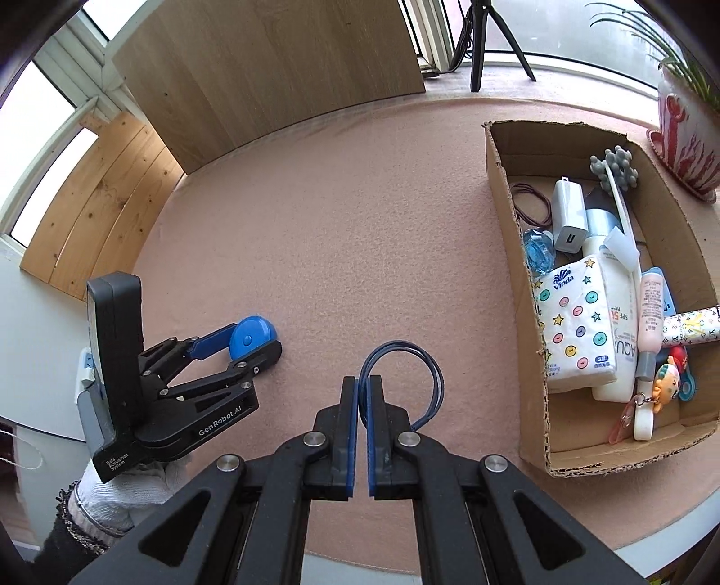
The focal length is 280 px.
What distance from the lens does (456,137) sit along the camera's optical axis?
0.865 ft

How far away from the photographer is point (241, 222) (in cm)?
32.7

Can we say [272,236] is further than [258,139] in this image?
No

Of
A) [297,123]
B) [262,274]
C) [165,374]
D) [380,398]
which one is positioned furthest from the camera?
[297,123]

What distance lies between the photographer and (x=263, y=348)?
209mm

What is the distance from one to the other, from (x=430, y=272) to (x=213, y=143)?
533 mm

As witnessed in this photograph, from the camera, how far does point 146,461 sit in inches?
4.16

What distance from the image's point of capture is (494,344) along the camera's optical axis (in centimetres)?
17.8

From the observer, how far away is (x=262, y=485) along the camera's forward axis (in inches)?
2.46

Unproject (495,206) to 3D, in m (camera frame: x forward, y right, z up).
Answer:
(0.212, 0.118, 0.094)

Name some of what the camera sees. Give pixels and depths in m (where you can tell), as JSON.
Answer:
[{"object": "pink tube", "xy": [650, 310]}, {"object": "cartoon keychain", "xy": [665, 383]}, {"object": "dark hair tie", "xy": [533, 205]}, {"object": "tissue pack", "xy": [574, 324], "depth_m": 0.121}, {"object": "potted plant", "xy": [688, 134]}, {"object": "white charger", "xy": [569, 216], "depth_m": 0.147}]

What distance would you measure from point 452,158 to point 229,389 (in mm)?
295

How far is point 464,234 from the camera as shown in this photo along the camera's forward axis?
0.22 metres

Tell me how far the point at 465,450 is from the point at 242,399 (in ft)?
0.48

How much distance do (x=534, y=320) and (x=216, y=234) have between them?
380mm

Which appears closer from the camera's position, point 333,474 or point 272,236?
point 333,474

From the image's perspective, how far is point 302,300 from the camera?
0.24 meters

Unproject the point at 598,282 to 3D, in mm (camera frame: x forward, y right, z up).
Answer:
(114, 135, 17)
